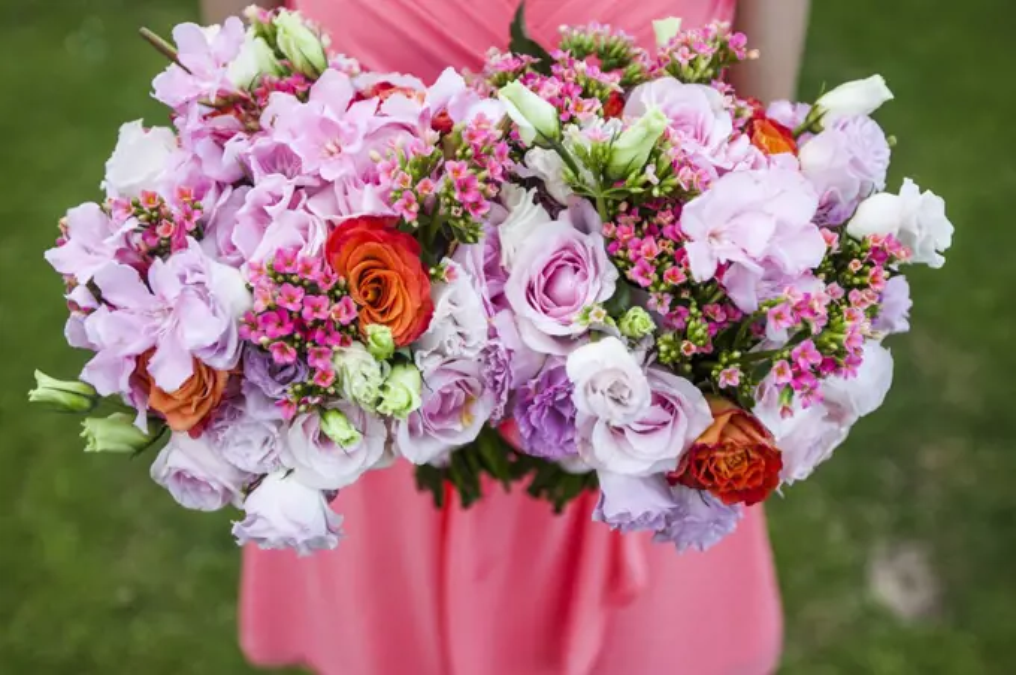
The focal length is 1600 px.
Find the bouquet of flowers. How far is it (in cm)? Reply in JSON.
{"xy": [695, 271], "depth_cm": 80.7}
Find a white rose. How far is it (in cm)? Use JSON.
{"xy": [647, 430], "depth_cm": 84.4}
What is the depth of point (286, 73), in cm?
89.6
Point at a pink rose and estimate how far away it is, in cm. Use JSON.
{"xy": [558, 282], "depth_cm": 83.7}
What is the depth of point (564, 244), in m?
0.835
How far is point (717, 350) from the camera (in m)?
0.859
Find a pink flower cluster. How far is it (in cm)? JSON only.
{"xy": [301, 320], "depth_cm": 81.0}
